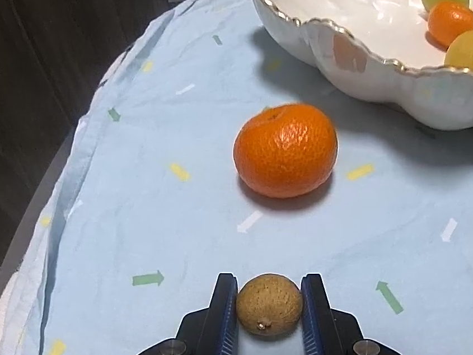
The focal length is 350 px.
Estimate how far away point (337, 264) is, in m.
0.143
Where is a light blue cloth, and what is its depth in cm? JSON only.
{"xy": [161, 219], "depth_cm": 15.9}
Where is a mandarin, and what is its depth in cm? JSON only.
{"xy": [286, 149], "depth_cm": 13.9}
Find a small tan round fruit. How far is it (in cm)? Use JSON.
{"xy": [271, 311], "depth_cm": 10.9}
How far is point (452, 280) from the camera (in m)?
0.134
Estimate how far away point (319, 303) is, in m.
0.098
